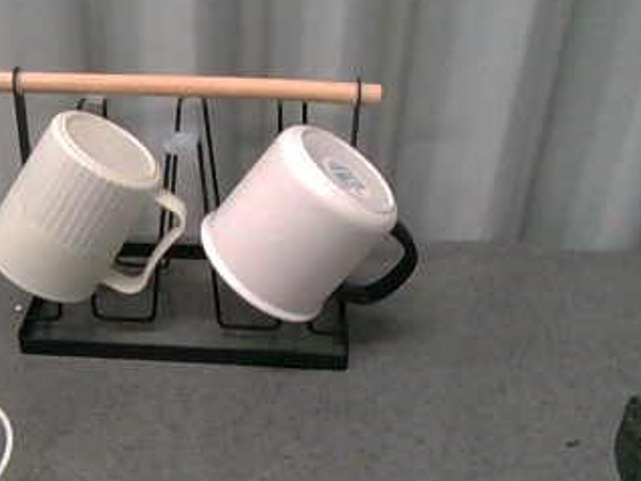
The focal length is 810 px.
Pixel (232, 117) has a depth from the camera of 22.3 inches.
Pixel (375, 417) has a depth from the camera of 20.1 inches.
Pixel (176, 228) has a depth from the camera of 19.8 inches.
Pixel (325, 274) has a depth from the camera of 18.7 inches.
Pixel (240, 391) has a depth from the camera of 20.4 inches.
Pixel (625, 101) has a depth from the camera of 26.7 inches.
